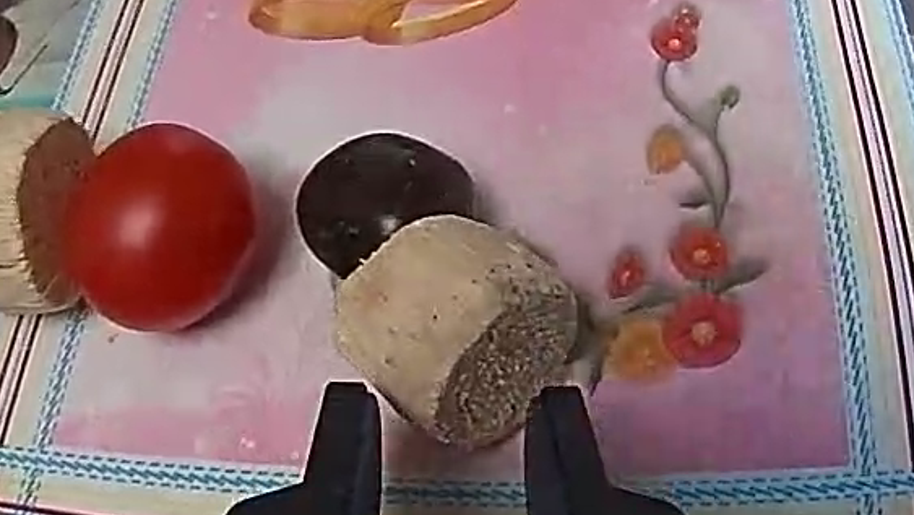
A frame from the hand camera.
- The arm sets a ruler down so it separates the dark round fruit @ (x=369, y=186) from the red tomato @ (x=161, y=215). Which side of the ruler is the dark round fruit @ (x=369, y=186) on in the image, left or right?
= right
- If the red tomato @ (x=161, y=215) tows the dark round fruit @ (x=369, y=186) behind it, which way is the pair heading in the image, right or left?
= left
